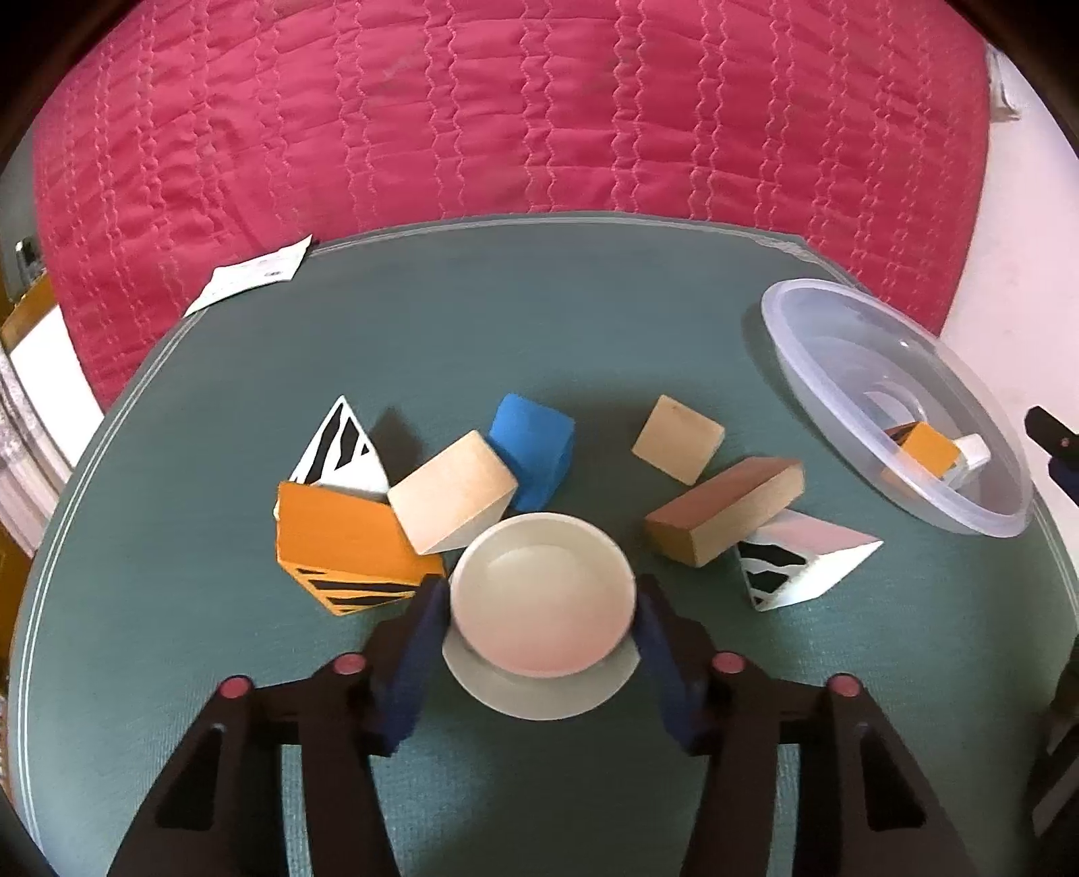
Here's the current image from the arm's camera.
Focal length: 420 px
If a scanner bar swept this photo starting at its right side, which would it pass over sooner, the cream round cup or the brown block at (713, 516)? The brown block
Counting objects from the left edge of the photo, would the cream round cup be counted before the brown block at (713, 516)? Yes
